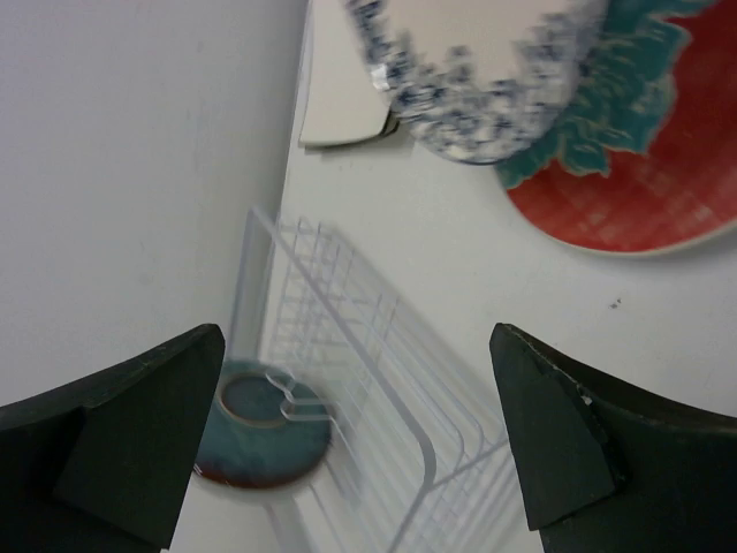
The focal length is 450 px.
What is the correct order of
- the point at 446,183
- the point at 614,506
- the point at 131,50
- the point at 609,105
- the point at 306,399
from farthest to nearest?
1. the point at 131,50
2. the point at 306,399
3. the point at 446,183
4. the point at 609,105
5. the point at 614,506

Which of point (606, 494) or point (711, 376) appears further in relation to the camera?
point (711, 376)

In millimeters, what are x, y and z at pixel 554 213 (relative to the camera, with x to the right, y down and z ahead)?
(124, -47, 305)

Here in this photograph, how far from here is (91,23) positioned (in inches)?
23.50

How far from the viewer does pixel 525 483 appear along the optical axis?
0.382 feet

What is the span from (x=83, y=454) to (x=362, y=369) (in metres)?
0.480

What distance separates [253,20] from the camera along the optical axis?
2.261ft

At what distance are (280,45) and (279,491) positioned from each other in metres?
0.656

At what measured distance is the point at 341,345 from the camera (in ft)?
1.939

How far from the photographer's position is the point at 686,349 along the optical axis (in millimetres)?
257

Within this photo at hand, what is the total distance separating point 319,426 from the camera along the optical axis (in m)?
0.560

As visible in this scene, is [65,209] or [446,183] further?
[65,209]

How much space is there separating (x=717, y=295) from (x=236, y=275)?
2.512ft

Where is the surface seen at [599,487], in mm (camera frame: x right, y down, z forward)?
(40, 36, 78)

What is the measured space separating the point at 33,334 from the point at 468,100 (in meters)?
0.797

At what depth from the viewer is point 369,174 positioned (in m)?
0.528

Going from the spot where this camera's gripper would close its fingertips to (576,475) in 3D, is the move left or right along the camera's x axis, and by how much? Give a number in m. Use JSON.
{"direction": "right", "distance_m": 0.046}

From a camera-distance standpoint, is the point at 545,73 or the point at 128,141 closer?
the point at 545,73

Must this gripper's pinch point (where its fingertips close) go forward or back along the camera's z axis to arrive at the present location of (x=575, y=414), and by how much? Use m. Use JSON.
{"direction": "back", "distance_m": 0.062}

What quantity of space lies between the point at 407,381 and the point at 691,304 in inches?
11.05

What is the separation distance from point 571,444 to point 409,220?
1.287 ft

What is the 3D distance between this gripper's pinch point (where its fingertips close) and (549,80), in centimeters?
14.7

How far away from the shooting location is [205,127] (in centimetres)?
72.3

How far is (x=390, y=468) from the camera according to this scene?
50.3 cm

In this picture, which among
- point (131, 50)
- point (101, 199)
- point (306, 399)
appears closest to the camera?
point (306, 399)

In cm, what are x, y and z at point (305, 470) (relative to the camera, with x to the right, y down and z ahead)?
(-7.5, 21.4, 51.2)

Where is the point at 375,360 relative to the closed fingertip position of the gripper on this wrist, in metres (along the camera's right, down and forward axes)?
(0.011, 0.073, 0.374)
